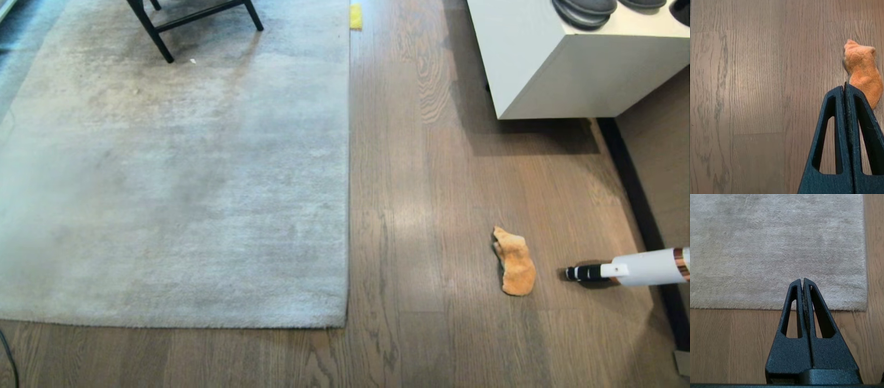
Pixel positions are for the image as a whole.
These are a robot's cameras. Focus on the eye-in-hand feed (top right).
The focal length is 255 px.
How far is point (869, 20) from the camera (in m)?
0.700
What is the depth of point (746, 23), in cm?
71.5
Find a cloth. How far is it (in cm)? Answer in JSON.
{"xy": [863, 69], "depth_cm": 61.6}
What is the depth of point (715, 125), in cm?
64.9
